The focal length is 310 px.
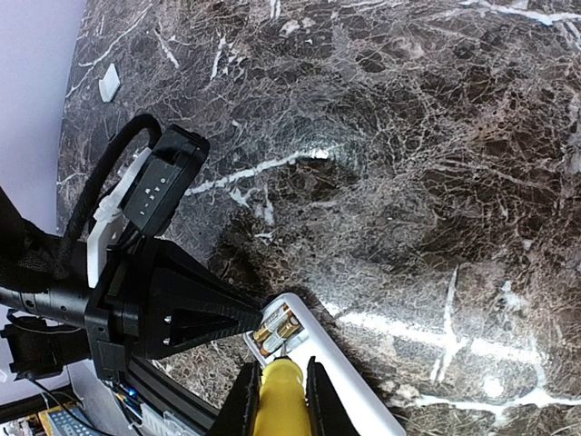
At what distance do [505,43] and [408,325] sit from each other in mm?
171

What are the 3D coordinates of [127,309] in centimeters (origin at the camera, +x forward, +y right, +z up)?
(13.6, -7.6, -4.5)

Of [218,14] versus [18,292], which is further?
[218,14]

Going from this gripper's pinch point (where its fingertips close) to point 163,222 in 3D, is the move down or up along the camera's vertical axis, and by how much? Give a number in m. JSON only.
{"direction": "up", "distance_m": 0.050}

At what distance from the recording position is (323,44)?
0.182 m

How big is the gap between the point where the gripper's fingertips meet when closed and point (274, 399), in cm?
2.4

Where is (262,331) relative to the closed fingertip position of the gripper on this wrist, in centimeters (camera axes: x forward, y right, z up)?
(11.1, -1.4, -2.6)

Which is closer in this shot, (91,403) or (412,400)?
(412,400)

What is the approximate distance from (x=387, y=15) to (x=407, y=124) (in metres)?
0.074

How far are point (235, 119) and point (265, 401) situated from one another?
199mm

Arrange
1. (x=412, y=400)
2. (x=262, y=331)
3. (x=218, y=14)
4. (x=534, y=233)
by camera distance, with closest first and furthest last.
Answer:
(x=534, y=233) < (x=412, y=400) < (x=262, y=331) < (x=218, y=14)

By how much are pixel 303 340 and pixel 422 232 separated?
9.7 cm

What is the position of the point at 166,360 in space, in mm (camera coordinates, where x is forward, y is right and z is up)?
(294, -123, -151)

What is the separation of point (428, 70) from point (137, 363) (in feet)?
1.361

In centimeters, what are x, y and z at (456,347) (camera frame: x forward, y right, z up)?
(14.7, 9.9, -7.3)

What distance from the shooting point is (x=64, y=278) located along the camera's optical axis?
149 millimetres

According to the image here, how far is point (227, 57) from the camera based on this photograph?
0.745ft

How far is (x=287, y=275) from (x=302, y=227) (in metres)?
0.035

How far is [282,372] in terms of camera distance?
8.3 cm

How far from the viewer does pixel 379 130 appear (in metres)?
0.168

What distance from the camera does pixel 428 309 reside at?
0.514 feet

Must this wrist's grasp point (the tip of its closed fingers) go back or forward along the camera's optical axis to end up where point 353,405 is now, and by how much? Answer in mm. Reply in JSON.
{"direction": "forward", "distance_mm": 69}

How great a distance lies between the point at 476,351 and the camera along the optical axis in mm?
141

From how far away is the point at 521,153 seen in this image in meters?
0.125

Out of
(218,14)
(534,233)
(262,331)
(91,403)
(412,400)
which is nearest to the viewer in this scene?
(534,233)

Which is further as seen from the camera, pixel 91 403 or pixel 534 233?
pixel 91 403

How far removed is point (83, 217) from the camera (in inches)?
4.12
